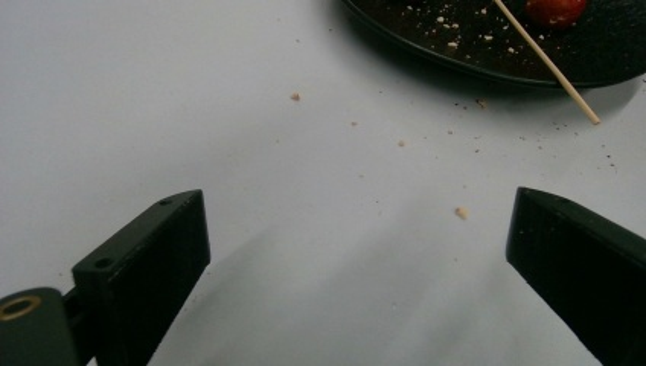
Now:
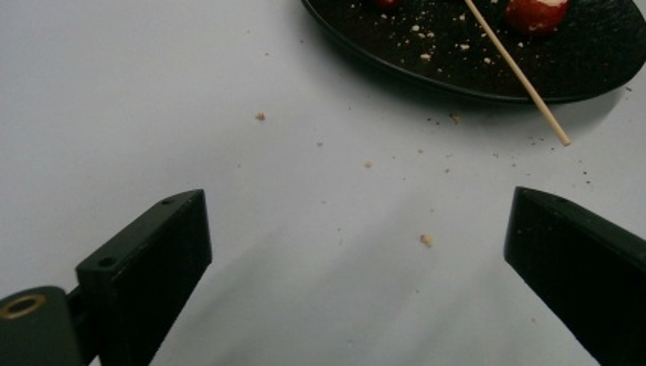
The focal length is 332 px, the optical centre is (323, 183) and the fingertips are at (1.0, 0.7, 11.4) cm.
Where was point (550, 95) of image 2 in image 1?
[576, 80]
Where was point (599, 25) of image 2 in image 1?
[616, 20]
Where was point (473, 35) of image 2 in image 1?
[495, 28]
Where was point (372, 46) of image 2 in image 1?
[402, 33]
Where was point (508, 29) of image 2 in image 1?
[528, 23]
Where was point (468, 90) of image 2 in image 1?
[497, 74]
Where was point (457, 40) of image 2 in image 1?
[481, 31]
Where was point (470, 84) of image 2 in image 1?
[498, 68]
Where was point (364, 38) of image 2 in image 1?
[394, 26]
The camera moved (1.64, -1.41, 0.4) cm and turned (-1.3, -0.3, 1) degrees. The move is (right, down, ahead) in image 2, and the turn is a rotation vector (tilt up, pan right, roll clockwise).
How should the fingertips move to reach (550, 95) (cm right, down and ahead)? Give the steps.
Same point in image 1: (576, 80)
Lens distortion: small
Corrected for the turn = (576, 80) rotated by (1.3, 0.3, -1) degrees = (579, 67)
Parallax in x = 579 − 550 = 29 px
Pixels from centre = 579 − 323 = 256 px
Depth = (focal length × move right − pixels from centre × move ahead) ÷ parallax = (332 × 1.64 − 256 × 0.4) ÷ 29 = (544.48 − 102.4) ÷ 29 = 442.08 ÷ 29 = 15.2 cm
Right of the camera = (x − centre x) × depth ÷ focal length = (550 − 323) × 15.2 ÷ 332 = 10.4 cm
Down from the camera = (y − centre y) × depth ÷ focal length = (95 − 183) × 15.2 ÷ 332 = -4.0 cm
From the fingertips = (right, down, depth) − fingertips = (10.4, -4.0, 15.2) − (1.0, 0.7, 11.4) = (9.4, -4.7, 3.8) cm
Is that point where the fingertips would close? no
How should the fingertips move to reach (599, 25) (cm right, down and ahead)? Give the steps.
Same point in image 1: (616, 20)
Lens distortion: small
Corrected for the turn = (616, 20) rotated by (1.3, 0.3, -1) degrees = (620, 5)
Parallax in x = 620 − 599 = 21 px
Pixels from centre = 620 − 323 = 297 px
Depth = (focal length × move right − pixels from centre × move ahead) ÷ parallax = (332 × 1.64 − 297 × 0.4) ÷ 21 = (544.48 − 118.8) ÷ 21 = 425.68 ÷ 21 = 20.3 cm
Right of the camera ≈ 17.1 cm
Down from the camera ≈ -9.7 cm
From the fingertips = (right, down, depth) − fingertips = (17.1, -9.7, 20.3) − (1.0, 0.7, 11.4) = (16.1, -10.4, 8.9) cm
Is that point where the fingertips would close? no
